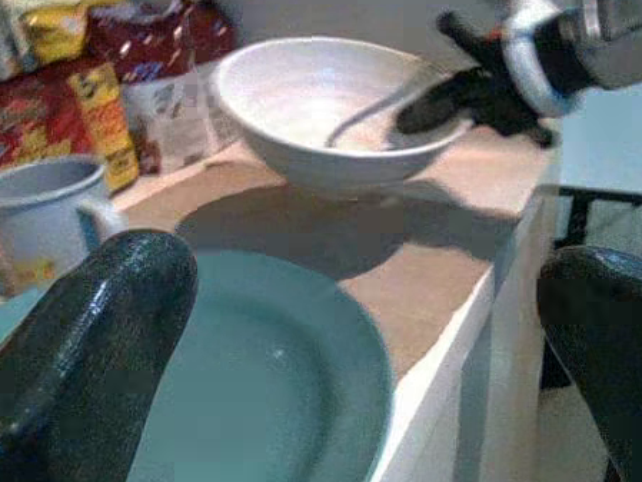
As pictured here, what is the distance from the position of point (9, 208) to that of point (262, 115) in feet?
0.571

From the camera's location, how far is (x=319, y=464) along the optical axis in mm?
227

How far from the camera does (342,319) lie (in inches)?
11.25

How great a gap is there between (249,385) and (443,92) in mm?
226

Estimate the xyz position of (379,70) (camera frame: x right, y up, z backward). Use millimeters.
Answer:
(44, 129, -436)

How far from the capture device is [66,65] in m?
0.518

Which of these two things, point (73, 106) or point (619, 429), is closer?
point (619, 429)

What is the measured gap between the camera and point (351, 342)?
0.272m

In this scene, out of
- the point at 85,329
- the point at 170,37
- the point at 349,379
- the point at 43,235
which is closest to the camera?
the point at 85,329

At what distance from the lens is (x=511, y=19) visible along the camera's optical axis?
33.4 centimetres

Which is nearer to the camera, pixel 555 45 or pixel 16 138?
pixel 555 45

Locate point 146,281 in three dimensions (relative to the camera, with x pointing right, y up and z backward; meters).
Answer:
(-0.025, -0.006, -0.082)

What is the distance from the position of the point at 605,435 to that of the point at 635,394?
0.011 metres

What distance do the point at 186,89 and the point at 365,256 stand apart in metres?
0.301

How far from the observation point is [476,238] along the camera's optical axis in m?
0.415

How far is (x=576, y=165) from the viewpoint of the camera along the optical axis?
0.693 meters

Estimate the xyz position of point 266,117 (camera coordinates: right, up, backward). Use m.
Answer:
(-0.039, 0.088, -0.413)

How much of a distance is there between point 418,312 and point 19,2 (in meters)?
0.540

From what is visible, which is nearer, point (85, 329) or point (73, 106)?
point (85, 329)

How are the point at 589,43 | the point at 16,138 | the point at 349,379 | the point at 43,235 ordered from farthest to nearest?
1. the point at 16,138
2. the point at 43,235
3. the point at 589,43
4. the point at 349,379

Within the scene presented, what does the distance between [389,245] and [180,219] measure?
184 millimetres

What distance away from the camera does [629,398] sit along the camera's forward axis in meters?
0.079

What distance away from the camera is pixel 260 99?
1.353ft
